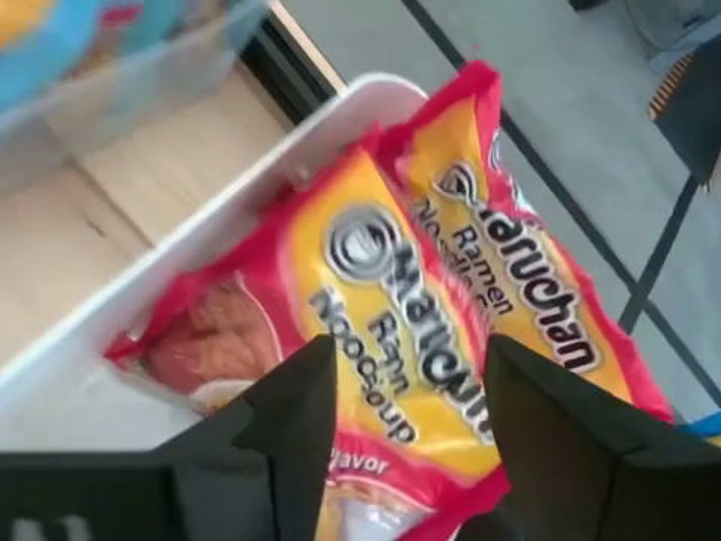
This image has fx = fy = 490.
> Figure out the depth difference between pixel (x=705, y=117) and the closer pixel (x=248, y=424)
2.16 m
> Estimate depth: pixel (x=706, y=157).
2.12 m
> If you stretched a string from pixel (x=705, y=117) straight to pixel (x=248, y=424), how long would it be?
2.80 m
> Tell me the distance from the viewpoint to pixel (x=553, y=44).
1.80 m
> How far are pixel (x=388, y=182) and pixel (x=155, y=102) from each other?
0.12 m
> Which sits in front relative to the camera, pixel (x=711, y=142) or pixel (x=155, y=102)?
pixel (x=155, y=102)
